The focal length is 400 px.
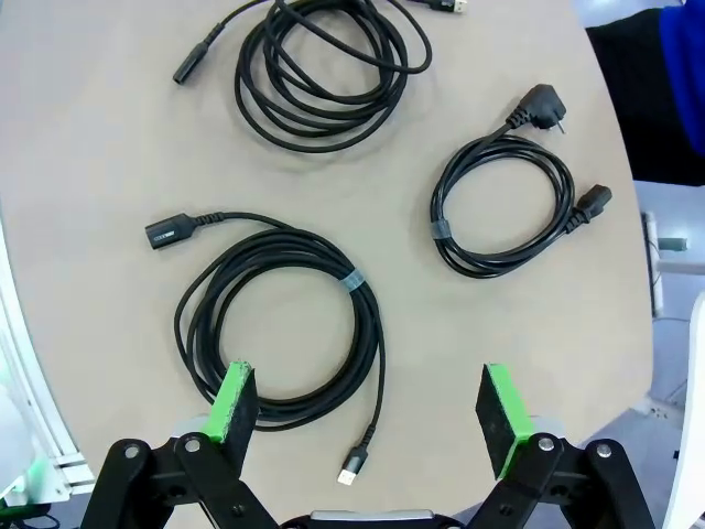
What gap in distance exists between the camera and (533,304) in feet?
1.10

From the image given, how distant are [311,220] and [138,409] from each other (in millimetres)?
198

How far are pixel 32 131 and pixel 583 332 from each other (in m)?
0.53

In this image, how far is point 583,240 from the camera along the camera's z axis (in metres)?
0.34

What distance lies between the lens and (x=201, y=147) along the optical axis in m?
0.27

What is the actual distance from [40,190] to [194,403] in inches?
8.20

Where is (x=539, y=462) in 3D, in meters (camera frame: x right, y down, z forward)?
(0.045, 0.046, 0.084)

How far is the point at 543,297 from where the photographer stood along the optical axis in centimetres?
33.7

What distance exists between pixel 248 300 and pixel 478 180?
0.20 meters

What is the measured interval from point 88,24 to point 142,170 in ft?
0.49

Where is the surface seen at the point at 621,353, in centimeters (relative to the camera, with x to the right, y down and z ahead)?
(29.5, 8.9, 37.0)

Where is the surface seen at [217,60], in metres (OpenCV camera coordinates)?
(-0.104, -0.161, 0.263)

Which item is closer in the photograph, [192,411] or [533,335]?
[192,411]

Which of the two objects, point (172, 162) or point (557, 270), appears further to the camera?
point (557, 270)

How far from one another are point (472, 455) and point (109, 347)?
12.65 inches

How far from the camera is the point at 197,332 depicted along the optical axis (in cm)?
26.0

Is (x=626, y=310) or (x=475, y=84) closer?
(x=475, y=84)

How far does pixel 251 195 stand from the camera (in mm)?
277

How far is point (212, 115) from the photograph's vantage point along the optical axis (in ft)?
0.87

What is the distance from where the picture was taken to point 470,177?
0.31m

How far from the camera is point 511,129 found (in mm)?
319

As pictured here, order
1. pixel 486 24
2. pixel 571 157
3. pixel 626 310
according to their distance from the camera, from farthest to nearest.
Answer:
pixel 626 310
pixel 571 157
pixel 486 24

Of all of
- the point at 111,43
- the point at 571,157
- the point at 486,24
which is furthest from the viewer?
the point at 571,157
